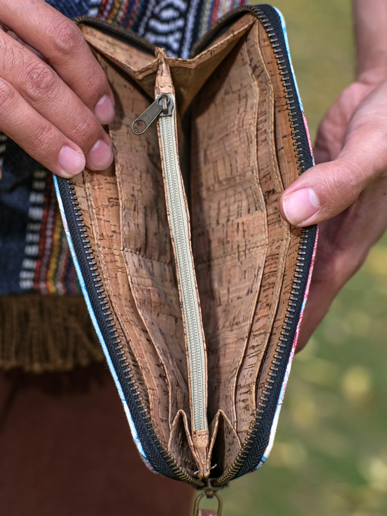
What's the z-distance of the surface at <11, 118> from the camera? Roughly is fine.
Roughly 28 centimeters from the viewpoint.
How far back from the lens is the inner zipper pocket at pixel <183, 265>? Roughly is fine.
Approximately 28 centimeters.
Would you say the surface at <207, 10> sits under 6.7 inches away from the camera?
nope
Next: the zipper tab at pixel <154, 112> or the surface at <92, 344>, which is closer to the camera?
The zipper tab at pixel <154, 112> is closest.
